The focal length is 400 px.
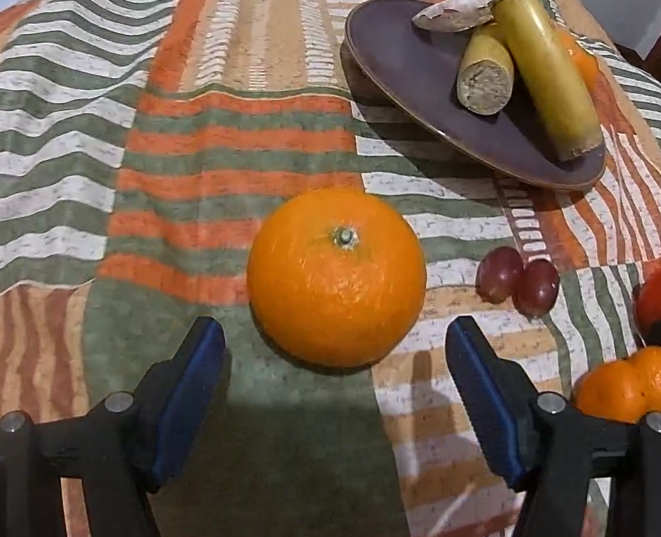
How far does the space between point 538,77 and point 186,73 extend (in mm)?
200

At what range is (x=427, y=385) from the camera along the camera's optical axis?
146 mm

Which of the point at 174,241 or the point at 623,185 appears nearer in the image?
the point at 174,241

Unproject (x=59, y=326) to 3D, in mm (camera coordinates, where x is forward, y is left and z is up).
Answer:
(118, 96, -24)

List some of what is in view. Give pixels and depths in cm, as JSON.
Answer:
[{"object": "pale tuber", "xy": [453, 11], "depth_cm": 21.6}, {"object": "patterned cloth", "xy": [78, 128], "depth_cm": 15.3}, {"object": "large orange", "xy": [336, 276], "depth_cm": 12.1}]

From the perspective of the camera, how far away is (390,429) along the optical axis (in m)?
0.135

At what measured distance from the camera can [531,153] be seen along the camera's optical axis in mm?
207

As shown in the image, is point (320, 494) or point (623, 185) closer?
point (320, 494)

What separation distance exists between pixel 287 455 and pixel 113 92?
0.188 m

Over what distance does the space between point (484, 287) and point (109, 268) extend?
6.01 inches

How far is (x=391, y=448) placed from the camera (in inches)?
5.15

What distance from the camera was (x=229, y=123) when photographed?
0.599ft

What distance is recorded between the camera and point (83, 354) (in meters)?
0.113

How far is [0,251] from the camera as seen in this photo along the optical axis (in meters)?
0.141

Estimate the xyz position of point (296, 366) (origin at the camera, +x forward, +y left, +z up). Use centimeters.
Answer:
(14.4, 1.2, -3.6)

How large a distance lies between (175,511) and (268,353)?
0.068m

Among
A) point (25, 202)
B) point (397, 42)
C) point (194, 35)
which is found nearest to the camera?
point (25, 202)

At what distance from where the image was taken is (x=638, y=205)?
8.77 inches
